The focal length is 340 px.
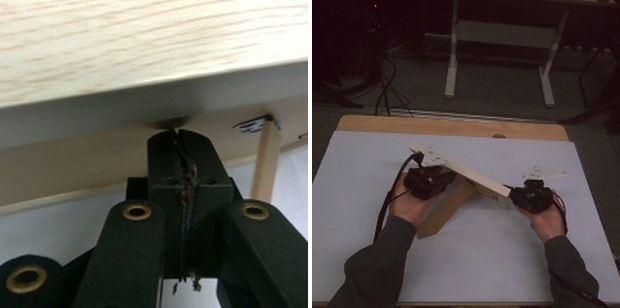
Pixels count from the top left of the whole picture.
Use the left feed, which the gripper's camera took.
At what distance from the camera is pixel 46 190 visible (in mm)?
211

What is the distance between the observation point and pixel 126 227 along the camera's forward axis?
0.068 m

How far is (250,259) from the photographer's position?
0.206 feet

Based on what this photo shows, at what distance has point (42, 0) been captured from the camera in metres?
0.074

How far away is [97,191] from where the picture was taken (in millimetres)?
244

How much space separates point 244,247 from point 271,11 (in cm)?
5.2

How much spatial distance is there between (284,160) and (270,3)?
0.216 m

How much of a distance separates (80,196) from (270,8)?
0.638ft

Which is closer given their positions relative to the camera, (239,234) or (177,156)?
(239,234)

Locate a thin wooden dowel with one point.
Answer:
(267, 165)

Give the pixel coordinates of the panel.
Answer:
(126, 56)

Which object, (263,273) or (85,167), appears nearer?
(263,273)

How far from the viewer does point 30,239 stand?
0.221 m

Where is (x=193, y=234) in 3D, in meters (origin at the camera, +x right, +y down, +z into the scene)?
(0.010, 0.020, 0.083)

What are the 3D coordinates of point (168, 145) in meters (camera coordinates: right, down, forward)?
(0.004, -0.003, 0.102)

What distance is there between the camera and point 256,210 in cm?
7.5

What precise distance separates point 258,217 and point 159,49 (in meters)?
0.041

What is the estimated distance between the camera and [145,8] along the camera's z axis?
71mm

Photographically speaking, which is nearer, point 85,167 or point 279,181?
point 85,167
